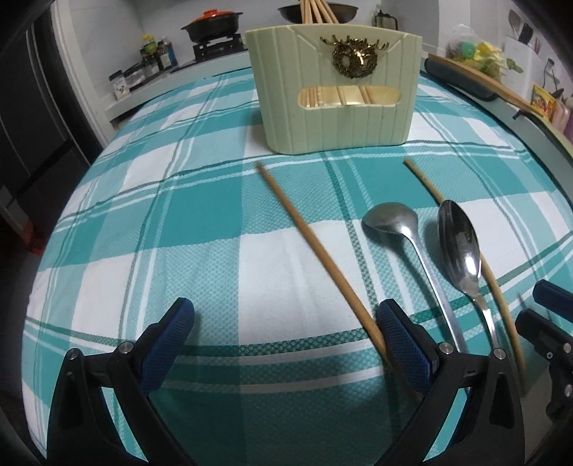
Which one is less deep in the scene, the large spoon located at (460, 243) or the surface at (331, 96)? large spoon located at (460, 243)
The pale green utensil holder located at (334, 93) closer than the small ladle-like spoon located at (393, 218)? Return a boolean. false
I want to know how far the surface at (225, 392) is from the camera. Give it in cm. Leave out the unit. 9.4
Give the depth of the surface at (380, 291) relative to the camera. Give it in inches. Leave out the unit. 4.6
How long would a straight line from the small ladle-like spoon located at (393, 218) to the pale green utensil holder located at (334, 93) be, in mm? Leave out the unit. 114
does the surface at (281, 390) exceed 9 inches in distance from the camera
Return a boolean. false
